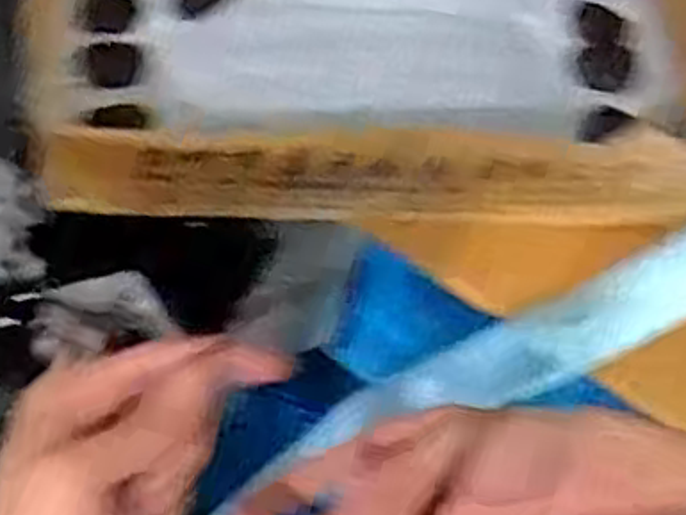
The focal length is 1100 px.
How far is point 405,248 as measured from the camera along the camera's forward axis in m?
0.777

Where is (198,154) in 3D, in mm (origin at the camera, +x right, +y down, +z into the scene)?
(-82, -59, 617)

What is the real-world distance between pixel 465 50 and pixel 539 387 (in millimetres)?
228

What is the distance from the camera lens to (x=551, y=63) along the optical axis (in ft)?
2.547

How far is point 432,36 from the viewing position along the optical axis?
0.751 metres

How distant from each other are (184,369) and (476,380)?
0.371 meters

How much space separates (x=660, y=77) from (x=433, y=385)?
0.270m

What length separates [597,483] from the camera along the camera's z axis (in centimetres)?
48.8

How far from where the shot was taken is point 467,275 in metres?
0.839

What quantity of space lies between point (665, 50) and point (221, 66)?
31.0cm

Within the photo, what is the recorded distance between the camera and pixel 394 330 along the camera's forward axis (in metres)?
0.966

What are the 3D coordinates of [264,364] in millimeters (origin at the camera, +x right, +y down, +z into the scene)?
(-29, 39, 396)

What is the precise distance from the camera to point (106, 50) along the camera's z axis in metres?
0.730

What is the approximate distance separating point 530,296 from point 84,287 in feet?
1.257

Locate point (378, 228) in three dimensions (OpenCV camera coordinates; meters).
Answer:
(0.023, -0.019, 0.736)

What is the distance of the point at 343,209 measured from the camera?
2.285 ft

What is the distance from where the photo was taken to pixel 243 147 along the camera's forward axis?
615 mm
